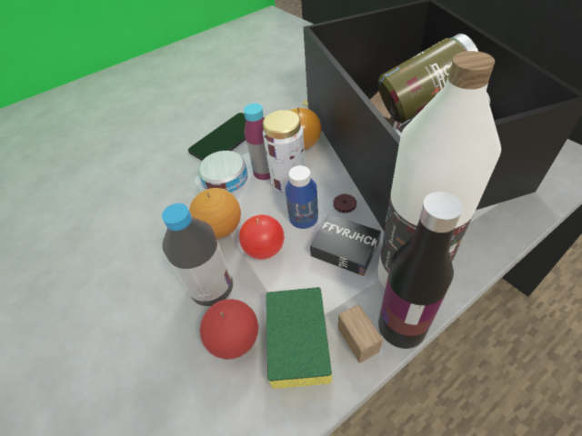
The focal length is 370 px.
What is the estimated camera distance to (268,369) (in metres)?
0.418

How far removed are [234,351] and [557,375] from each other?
98.4cm

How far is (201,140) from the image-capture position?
0.750 m

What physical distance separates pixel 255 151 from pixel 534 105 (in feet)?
1.399

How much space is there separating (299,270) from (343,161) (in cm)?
23.7

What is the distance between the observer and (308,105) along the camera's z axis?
0.796m

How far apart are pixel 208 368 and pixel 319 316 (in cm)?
15.3

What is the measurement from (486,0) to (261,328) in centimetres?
82.0

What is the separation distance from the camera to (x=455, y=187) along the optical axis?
32.8 cm

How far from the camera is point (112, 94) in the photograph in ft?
3.002

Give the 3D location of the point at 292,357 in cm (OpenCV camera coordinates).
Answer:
(0.2, 16.0, 42.4)

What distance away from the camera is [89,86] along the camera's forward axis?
0.952m

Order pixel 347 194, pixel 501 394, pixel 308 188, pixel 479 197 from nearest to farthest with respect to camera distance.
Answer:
1. pixel 479 197
2. pixel 308 188
3. pixel 347 194
4. pixel 501 394

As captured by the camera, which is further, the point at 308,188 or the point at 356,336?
the point at 308,188

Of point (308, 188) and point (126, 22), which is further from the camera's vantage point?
point (126, 22)

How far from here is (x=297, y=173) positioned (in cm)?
52.9

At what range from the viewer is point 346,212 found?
60.0cm

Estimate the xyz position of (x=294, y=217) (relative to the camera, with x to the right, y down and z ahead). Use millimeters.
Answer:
(5, -1, 574)

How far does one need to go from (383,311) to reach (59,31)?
0.994 m

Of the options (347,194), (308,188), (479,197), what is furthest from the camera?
(347,194)

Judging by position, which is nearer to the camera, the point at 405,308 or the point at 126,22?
the point at 405,308

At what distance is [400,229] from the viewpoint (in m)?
0.404

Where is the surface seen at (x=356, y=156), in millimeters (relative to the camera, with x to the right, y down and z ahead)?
(105, -100, 599)
